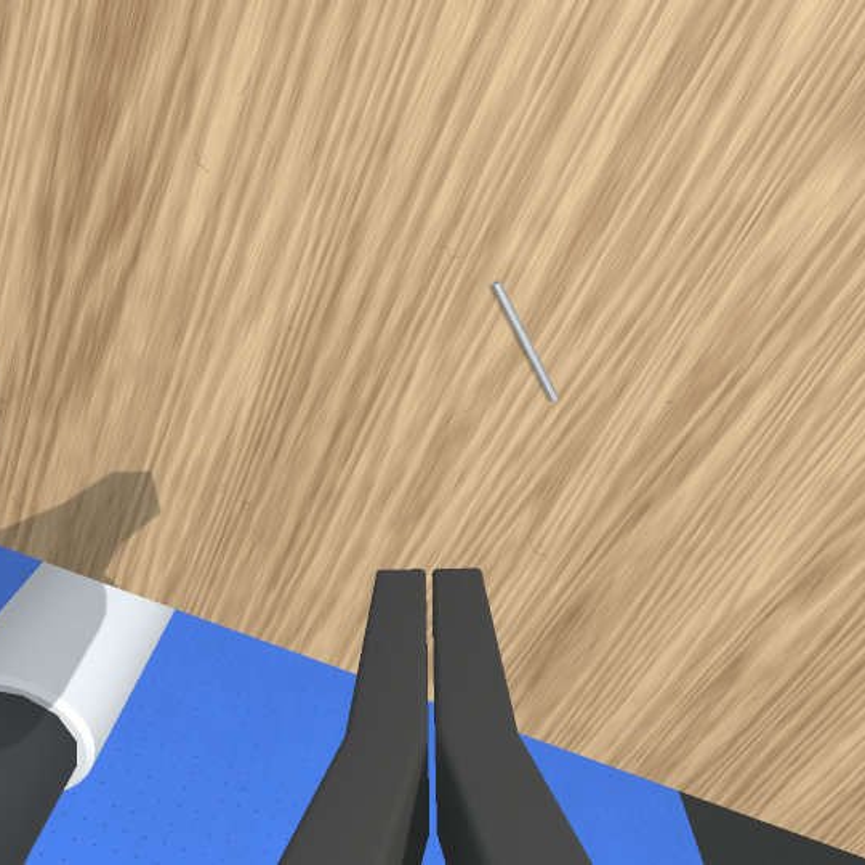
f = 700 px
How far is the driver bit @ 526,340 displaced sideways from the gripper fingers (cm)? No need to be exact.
4 cm right to line up with the driver bit @ 526,340.
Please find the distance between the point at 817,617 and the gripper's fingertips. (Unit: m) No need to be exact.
0.31 m from the fingertips.
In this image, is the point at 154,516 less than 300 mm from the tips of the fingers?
Yes.
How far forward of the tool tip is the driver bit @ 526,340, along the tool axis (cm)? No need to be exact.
About 18 cm.
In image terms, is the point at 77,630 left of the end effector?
Yes.
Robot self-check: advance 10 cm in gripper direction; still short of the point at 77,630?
Yes.
